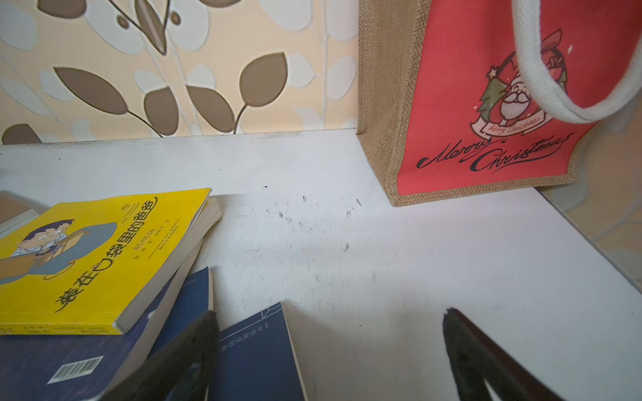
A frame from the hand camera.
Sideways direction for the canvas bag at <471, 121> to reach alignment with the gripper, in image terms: left.
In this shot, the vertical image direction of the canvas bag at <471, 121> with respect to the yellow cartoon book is up.
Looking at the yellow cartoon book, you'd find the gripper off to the right in this shot.
